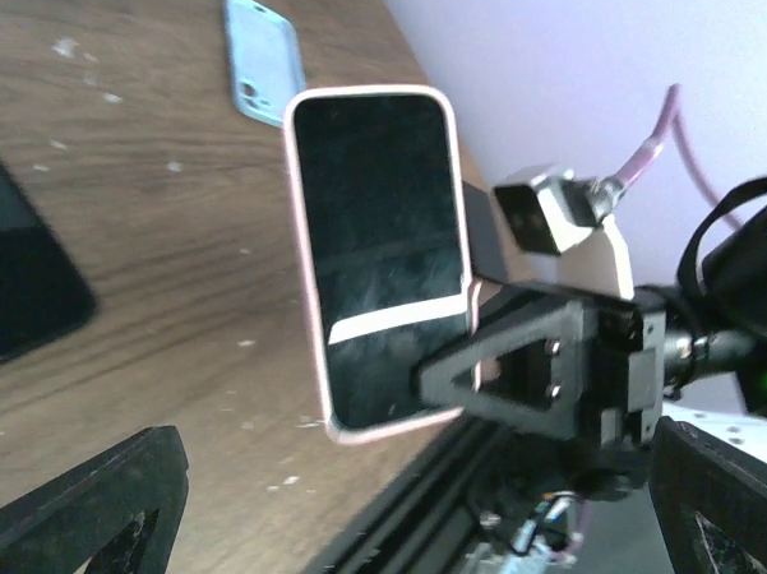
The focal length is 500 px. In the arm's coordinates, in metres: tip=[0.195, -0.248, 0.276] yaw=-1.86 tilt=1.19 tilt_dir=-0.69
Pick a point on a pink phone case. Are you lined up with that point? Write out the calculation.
Pink phone case: pixel (338, 434)
Where the gripper would land if lowered straight down: (60, 550)
Offset right in the picture ≈ 0.058 m
Offset up in the picture ≈ 0.038 m
Picture right, in the arm's axes = (cos(yaw), sin(yaw)) = (cos(-1.86), sin(-1.86)) = (-0.285, -0.958)
Picture up, in the arm's axes = (-sin(yaw), cos(yaw)) = (0.958, -0.285)
Move = offset right · picture right + offset up · picture up = 0.058 · (-0.285, -0.958) + 0.038 · (0.958, -0.285) = (0.020, -0.066) m
Target = tip + move = (0.195, -0.248) + (0.020, -0.066) = (0.215, -0.314) m
Length of the move = √(0.020² + (-0.066)²) = 0.069 m
Lined up (within 0.02 m)? 0.069 ≥ 0.02, so no
